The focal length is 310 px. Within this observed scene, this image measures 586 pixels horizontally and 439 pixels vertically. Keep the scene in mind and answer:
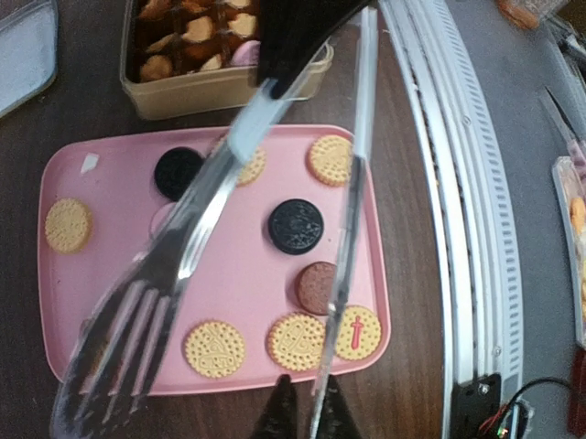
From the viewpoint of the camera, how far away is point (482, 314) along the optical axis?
29.1 centimetres

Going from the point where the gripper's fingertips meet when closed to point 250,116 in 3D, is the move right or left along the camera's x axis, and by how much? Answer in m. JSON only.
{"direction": "left", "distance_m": 0.020}

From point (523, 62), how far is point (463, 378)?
0.516 meters

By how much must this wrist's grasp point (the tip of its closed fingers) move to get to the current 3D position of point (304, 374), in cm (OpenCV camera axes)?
(0.1, 6.7, 14.3)

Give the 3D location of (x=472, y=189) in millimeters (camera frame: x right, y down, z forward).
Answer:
(194, -45, 311)

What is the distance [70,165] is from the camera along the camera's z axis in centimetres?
22.8

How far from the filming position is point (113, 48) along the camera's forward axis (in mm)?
257

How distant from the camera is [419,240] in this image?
0.948 feet

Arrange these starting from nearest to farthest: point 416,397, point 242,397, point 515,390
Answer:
point 242,397 → point 416,397 → point 515,390

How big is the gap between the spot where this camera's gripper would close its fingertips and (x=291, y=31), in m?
0.117

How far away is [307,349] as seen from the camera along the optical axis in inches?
9.33

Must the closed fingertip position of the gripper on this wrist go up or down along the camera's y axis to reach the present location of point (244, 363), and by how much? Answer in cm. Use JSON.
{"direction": "down", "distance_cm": 5.7}

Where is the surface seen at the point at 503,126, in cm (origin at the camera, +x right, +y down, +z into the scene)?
(27.4, -13.9, 34.3)

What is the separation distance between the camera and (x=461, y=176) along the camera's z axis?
31.3 centimetres

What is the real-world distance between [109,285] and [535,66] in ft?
2.326

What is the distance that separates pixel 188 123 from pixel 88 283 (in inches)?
6.68

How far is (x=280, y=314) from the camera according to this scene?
24.8cm

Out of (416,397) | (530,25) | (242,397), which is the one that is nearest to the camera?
(242,397)

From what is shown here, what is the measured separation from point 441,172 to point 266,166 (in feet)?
0.617

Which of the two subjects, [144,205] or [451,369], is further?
[451,369]

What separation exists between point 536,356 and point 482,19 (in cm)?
53.9

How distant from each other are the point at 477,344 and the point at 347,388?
156mm

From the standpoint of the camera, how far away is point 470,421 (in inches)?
10.24

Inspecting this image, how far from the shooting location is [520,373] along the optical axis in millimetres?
289

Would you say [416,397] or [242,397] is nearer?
[242,397]

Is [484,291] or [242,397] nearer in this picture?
[242,397]

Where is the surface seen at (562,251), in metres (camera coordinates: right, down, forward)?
(0.375, 0.031, 0.333)
